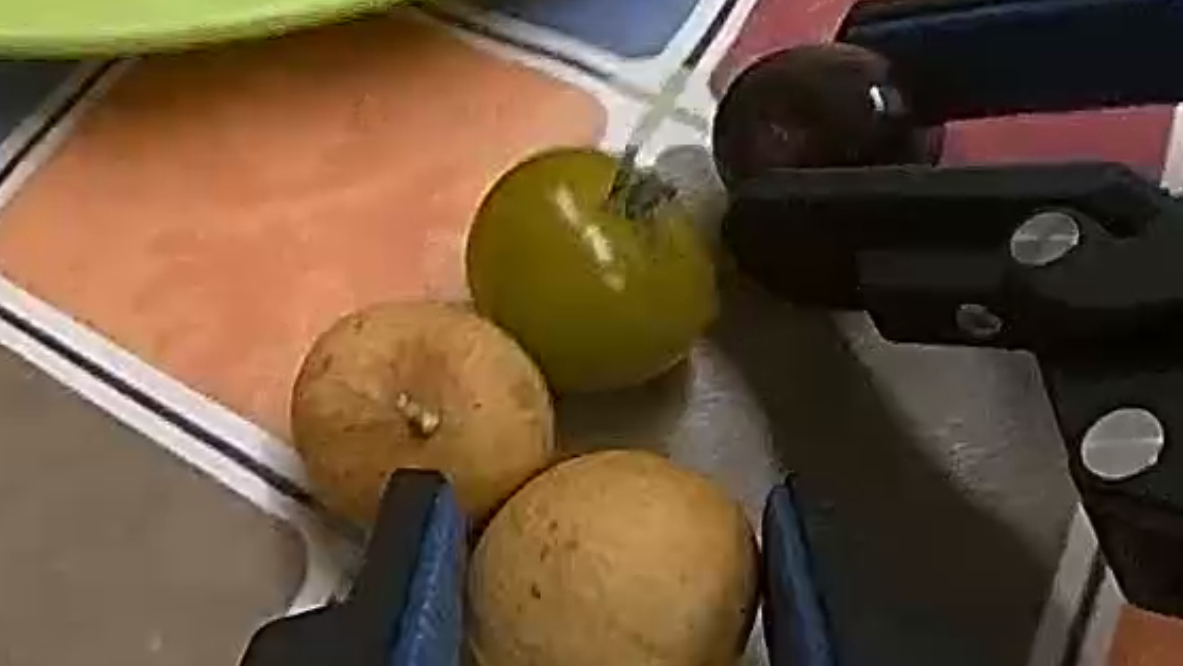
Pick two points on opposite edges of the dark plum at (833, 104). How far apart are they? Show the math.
Actual size ≈ 2.3 cm
Edge pixels: (714, 122), (900, 95)
Size in the image = √((900 − 714)² + (122 − 95)²) = 188 px
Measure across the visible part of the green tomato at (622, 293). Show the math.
Actual size ≈ 2.9 cm
Edge pixels: (506, 173), (688, 361)
Size in the image = √((688 − 506)² + (361 − 173)²) = 262 px
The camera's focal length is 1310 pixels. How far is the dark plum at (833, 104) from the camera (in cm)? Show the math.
Depth = focal length × actual size ÷ size in the image = 1310 × 2.3 ÷ 188 = 16.0 cm
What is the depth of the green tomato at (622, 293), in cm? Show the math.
Depth = focal length × actual size ÷ size in the image = 1310 × 2.9 ÷ 262 = 14.5 cm
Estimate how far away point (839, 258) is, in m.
0.15
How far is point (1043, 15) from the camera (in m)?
0.15
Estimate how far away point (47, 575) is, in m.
0.14
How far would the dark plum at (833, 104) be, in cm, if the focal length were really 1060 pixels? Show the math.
Depth = focal length × actual size ÷ size in the image = 1060 × 2.3 ÷ 188 = 13.0 cm
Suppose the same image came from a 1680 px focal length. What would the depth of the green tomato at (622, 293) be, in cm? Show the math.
Depth = focal length × actual size ÷ size in the image = 1680 × 2.9 ÷ 262 = 18.6 cm
